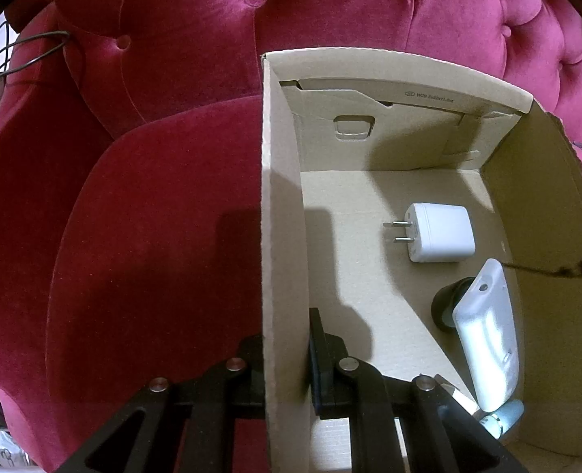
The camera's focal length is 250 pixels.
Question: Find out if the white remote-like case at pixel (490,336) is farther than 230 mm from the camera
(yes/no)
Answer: No

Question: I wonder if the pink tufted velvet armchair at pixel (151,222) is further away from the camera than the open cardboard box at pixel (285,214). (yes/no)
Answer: Yes

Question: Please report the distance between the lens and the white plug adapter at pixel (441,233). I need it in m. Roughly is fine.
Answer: 0.16 m

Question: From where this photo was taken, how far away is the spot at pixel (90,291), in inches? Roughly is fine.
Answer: 8 in

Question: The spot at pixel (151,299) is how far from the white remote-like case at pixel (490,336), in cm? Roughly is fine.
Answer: 24 cm

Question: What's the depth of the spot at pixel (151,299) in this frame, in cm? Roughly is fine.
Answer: 18 cm

